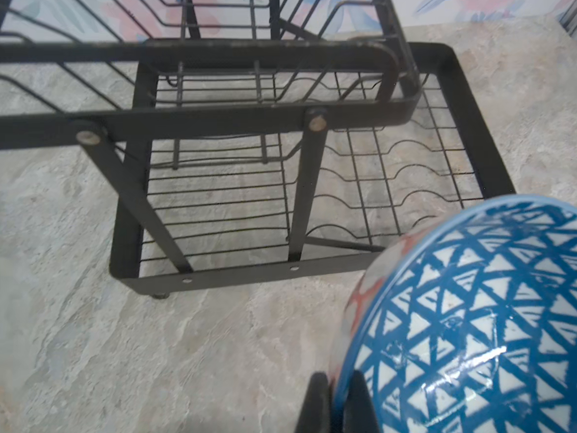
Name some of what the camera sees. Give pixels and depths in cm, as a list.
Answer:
- black dish rack (198,123): 15.2 cm
- blue triangle-patterned bowl (498,347): 13.2 cm

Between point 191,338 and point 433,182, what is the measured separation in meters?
0.335

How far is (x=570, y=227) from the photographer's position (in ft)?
0.329

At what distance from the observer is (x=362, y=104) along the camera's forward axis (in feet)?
0.489

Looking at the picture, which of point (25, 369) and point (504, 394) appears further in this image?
point (25, 369)

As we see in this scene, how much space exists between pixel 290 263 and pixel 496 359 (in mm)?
204

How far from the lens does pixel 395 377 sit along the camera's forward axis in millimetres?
128

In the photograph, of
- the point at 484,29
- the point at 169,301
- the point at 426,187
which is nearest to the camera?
the point at 169,301

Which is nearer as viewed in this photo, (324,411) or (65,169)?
(324,411)

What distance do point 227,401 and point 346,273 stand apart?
0.538 ft

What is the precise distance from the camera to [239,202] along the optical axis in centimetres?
40.4

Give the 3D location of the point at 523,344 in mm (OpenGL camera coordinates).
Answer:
(100, -51, -129)

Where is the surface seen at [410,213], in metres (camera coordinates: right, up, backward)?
(0.156, 0.004, -0.400)

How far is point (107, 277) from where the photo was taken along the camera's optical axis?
0.372 m

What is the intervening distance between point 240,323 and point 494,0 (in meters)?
0.661

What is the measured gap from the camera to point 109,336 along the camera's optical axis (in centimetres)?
34.9

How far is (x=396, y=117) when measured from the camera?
15.9 cm

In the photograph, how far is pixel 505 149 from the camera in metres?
0.446
